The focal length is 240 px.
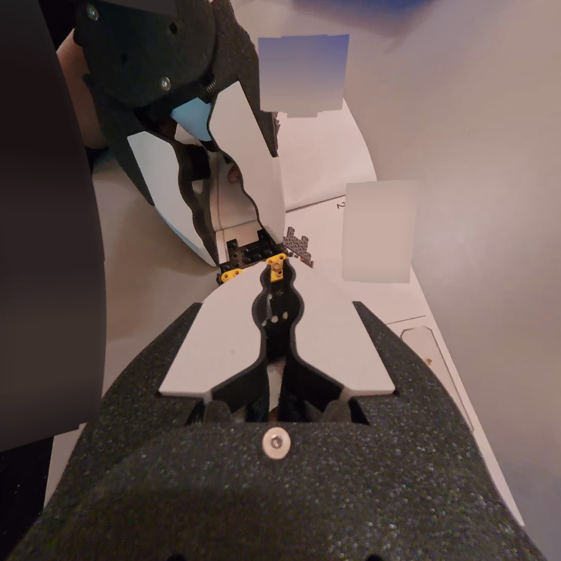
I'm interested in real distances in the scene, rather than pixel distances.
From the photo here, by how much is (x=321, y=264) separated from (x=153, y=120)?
5.31 inches

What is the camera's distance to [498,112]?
0.17 meters

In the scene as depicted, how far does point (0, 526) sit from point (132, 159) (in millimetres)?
261

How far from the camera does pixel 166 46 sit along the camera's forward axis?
0.12 metres

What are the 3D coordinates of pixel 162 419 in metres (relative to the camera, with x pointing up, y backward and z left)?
(-0.034, -0.058, 0.029)

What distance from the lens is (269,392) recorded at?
14.3 cm

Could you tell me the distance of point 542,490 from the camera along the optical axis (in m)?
0.11

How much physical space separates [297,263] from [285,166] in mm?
114

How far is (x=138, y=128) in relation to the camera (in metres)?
0.14

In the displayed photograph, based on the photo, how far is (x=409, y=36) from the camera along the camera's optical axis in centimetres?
21.4

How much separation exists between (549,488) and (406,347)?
0.11 meters

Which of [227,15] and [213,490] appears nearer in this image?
[213,490]

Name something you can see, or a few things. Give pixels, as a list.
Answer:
- tan peg (275, 266)

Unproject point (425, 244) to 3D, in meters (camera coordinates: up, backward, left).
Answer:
(0.023, -0.153, -0.094)

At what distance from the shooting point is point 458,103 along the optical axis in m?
0.18

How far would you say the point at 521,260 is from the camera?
13.8 cm

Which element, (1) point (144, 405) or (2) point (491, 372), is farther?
(2) point (491, 372)

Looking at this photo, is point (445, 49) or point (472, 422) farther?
point (445, 49)
